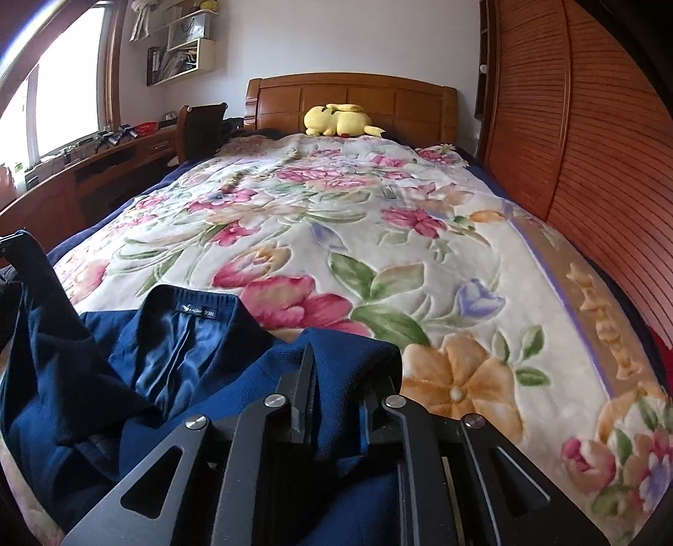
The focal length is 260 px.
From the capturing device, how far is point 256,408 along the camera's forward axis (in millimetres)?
73

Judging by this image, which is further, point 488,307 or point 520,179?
point 520,179

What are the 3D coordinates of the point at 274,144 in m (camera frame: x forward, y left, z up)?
(1.246, 0.331, 0.774)

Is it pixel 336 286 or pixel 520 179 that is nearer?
pixel 336 286

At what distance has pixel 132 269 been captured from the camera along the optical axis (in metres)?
0.403

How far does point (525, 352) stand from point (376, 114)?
1.540m

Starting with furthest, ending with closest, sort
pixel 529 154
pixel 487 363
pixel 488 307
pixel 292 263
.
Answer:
1. pixel 529 154
2. pixel 292 263
3. pixel 488 307
4. pixel 487 363

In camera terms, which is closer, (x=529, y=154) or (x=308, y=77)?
(x=529, y=154)

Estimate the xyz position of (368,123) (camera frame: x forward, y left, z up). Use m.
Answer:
(1.196, -0.176, 0.875)

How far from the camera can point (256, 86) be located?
4.324 feet

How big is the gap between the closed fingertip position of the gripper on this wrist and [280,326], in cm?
18.9

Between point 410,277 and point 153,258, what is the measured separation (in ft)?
1.621

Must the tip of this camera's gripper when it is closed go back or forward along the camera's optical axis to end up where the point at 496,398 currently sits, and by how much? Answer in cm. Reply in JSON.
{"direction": "forward", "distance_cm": 10.4}

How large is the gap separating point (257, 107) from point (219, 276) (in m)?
1.584

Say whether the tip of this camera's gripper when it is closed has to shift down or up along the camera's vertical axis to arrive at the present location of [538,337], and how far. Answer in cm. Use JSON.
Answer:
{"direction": "down", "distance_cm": 3.8}

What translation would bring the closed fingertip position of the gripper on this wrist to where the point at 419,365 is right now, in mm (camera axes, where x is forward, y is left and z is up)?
(148, -95, -54)

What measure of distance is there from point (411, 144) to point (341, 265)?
1.336 meters

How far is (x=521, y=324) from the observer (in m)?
0.317

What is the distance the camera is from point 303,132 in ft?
4.690

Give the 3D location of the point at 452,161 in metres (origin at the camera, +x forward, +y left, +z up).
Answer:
(1.124, -0.598, 0.636)

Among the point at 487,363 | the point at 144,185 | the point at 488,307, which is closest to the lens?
the point at 487,363

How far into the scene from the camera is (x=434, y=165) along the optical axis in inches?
40.30

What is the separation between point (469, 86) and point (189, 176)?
1723 mm

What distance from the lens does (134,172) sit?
110.2cm

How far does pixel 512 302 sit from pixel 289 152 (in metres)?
1.158

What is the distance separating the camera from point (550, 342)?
0.272 metres

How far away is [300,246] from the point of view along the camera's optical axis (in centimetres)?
46.0
